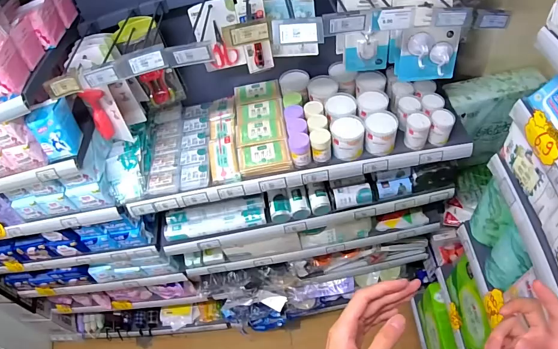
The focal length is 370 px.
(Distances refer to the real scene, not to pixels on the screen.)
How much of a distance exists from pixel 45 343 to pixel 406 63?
2.177m

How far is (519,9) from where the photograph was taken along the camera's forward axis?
755 millimetres

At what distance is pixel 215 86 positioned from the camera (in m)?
0.958

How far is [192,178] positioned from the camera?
863mm

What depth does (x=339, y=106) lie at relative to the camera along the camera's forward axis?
2.855 feet

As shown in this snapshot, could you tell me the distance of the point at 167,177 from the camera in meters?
0.874

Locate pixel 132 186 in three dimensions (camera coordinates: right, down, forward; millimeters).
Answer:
(-364, 27, 870)

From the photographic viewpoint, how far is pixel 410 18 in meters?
0.568

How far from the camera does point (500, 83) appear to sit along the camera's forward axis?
90.4 centimetres

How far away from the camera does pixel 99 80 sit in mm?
603

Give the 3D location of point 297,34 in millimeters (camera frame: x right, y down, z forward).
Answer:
(24, -224, 568)

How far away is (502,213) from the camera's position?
80.1 cm

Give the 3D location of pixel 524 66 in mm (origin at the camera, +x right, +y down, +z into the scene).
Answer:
(730, -342, 914)

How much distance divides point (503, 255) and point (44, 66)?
3.778ft

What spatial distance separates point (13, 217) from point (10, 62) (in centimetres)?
56.7
